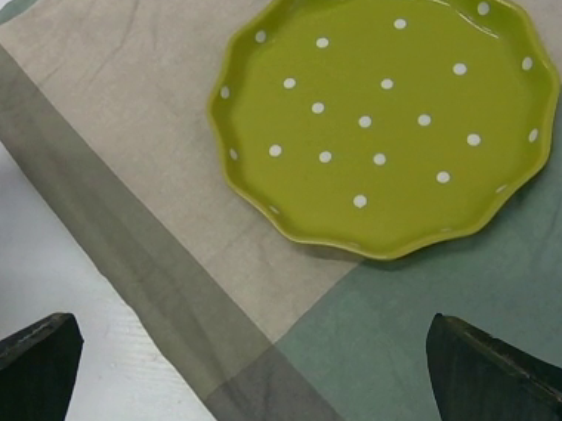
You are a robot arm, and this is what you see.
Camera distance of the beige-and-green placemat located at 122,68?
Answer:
39.5 centimetres from the camera.
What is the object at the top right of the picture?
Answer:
It is a polka-dot plate with a wavy rim.
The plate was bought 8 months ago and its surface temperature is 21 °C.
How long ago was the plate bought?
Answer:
8 months ago
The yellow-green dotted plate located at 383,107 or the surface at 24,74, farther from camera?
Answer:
The surface at 24,74 is more distant.
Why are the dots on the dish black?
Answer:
They're actually white.
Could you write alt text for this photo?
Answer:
A scalloped green plate with white dots rests on a beige and green cloth, with two dark gripper fingers at the bottom corners.
